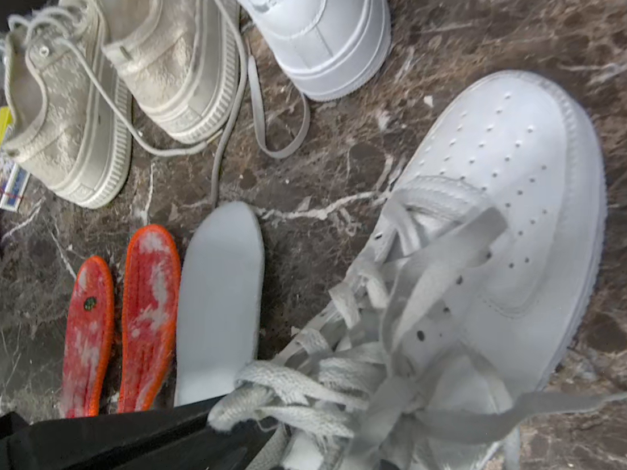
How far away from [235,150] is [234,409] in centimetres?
23.2

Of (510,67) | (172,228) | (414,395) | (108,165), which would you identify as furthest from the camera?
(108,165)

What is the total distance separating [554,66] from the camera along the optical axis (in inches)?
8.23

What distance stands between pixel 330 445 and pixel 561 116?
0.494 feet

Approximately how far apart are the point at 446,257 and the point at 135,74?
0.833 ft

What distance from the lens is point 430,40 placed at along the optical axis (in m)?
0.25

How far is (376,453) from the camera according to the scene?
0.11m

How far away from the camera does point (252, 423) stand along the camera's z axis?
0.14 meters

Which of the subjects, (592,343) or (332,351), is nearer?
(332,351)

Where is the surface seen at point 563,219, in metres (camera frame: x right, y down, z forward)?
(0.102, -0.006, 0.152)

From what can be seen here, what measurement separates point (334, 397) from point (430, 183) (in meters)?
0.09

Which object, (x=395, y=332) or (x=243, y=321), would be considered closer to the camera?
(x=395, y=332)

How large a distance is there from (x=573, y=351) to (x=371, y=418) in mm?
126

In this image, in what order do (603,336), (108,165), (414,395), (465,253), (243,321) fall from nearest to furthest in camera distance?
1. (414,395)
2. (465,253)
3. (603,336)
4. (243,321)
5. (108,165)

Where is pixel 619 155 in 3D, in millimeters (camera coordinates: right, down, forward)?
(150, -36, 185)

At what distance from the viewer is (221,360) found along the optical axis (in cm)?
26.5

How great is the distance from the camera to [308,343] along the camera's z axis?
0.436 ft

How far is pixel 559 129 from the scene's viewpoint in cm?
15.6

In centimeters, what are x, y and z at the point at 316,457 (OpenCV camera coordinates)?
(0.1, 7.6, 13.5)

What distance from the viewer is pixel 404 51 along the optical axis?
0.26m

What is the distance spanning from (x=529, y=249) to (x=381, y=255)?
0.06 m

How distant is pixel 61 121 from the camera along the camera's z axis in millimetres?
349

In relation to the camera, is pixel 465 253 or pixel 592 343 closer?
pixel 465 253
